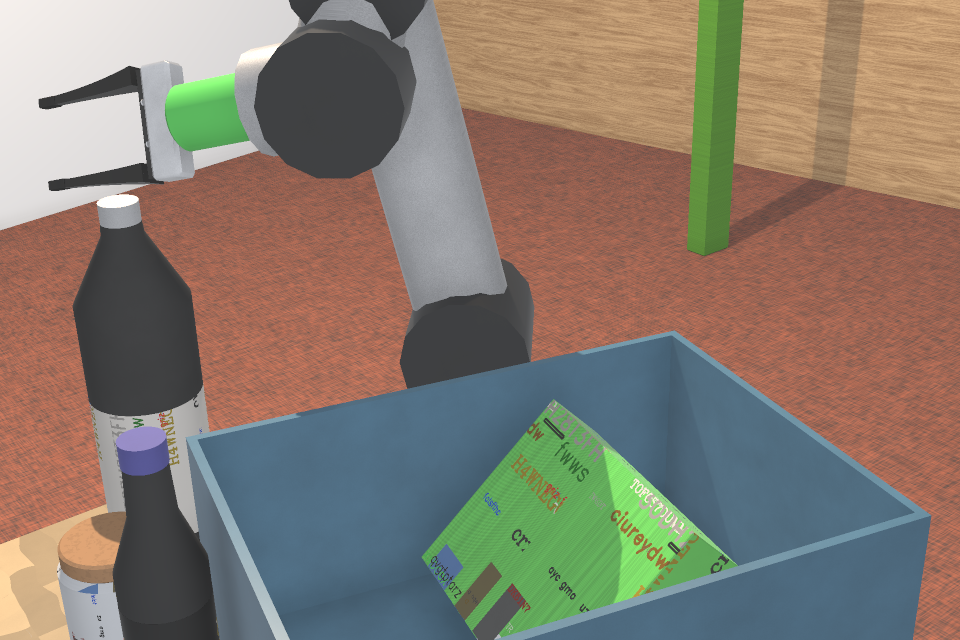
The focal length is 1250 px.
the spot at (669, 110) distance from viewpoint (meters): 4.20
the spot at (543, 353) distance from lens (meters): 2.86
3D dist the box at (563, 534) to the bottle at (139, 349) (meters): 0.34
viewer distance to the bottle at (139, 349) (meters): 0.92
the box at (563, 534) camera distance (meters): 0.87
